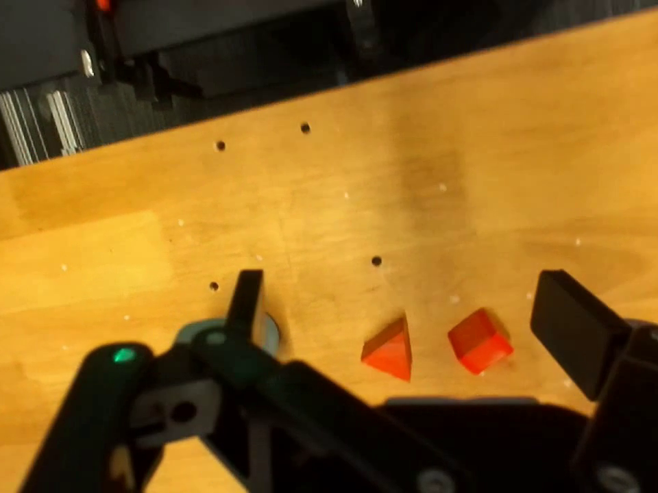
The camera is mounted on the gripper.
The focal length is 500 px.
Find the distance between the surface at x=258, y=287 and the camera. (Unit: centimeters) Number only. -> 13.8
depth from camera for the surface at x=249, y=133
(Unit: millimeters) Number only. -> 474
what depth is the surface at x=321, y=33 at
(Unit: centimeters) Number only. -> 110.5
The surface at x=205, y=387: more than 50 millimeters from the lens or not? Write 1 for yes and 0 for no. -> 1
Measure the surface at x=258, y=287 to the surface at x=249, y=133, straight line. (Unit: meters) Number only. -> 0.360
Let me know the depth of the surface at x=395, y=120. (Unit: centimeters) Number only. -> 45.1
